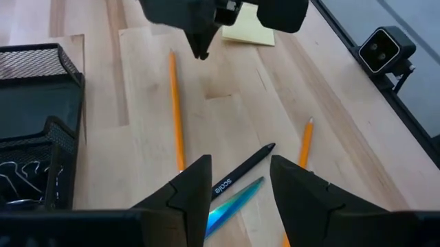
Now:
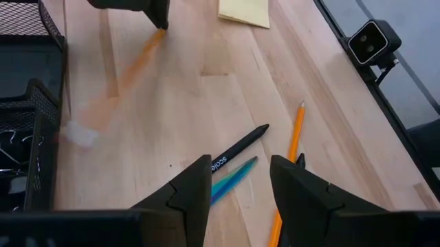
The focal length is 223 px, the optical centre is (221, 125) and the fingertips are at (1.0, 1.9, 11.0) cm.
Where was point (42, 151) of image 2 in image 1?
[60, 180]
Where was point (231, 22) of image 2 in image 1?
[235, 43]
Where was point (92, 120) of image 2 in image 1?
[105, 147]
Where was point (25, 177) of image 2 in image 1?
[43, 205]
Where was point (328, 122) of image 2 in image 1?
[340, 137]
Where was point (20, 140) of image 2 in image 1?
[43, 170]
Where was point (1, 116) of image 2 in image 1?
[26, 150]
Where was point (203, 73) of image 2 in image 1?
[208, 96]
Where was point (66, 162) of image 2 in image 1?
[81, 188]
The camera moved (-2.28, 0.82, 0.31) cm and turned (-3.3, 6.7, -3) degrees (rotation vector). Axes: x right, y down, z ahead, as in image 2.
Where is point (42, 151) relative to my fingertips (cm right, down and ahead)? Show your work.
Match in image 1: (60, 180)
Lens distortion: small
Without the rotation = (60, 180) rotated by (3.3, -6.7, 3) degrees = (16, 161)
Shift in x = 16 - 42 = -26 px
Pixels from centre = 16 - 221 = -205 px
Depth = (focal length × move right - pixels from centre × move ahead) / shift = (223 × (-2.28) - (-205) × 0.31) / (-26) = (-508.44 - (-63.55)) / (-26) = -444.89 / (-26) = 17.1 cm
Right of the camera ≈ -13.9 cm
Down from the camera ≈ 2.1 cm
From the fingertips = (right, down, depth) - fingertips = (-13.9, 2.1, 17.1) - (1.0, 1.9, 11.0) = (-14.9, 0.2, 6.1) cm
Between the fingers? no
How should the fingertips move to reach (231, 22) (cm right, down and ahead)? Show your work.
Match in image 1: (235, 43)
Lens distortion: small
Without the rotation = (235, 43) rotated by (3.3, -6.7, 3) degrees = (214, 28)
Shift in x = 214 - 231 = -17 px
Pixels from centre = 214 - 221 = -7 px
Depth = (focal length × move right - pixels from centre × move ahead) / shift = (223 × (-2.28) - (-7) × 0.31) / (-17) = (-508.44 - (-2.17)) / (-17) = -506.27 / (-17) = 29.8 cm
Right of the camera = (x - centre x) × depth / focal length = (231 - 221) × 29.8 / 223 = 1.3 cm
Down from the camera = (y - centre y) × depth / focal length = (22 - 125) × 29.8 / 223 = -13.8 cm
From the fingertips = (right, down, depth) - fingertips = (1.3, -13.8, 29.8) - (1.0, 1.9, 11.0) = (0.3, -15.7, 18.8) cm
Between the fingers? no
